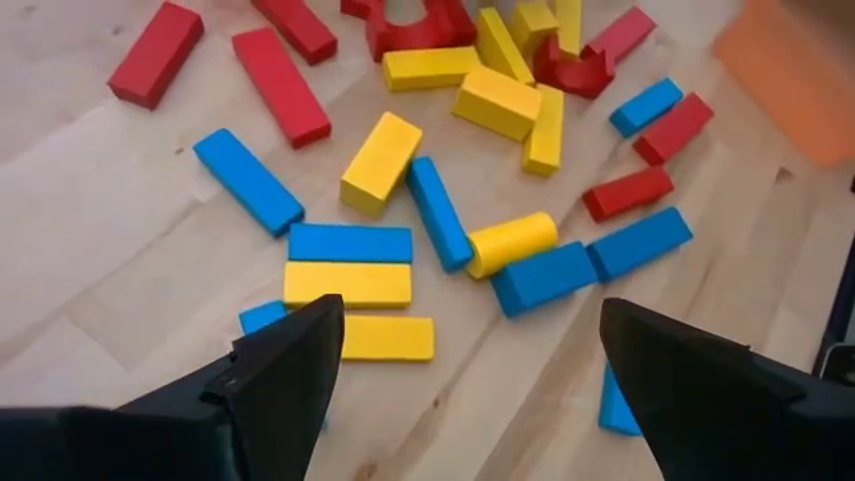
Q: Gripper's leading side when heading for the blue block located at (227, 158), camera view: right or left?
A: Left
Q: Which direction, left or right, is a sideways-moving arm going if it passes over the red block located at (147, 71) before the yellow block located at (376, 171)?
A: Right
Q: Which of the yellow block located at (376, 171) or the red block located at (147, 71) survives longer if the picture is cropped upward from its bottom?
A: The red block
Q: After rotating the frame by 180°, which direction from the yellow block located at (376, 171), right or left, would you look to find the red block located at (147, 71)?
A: Right
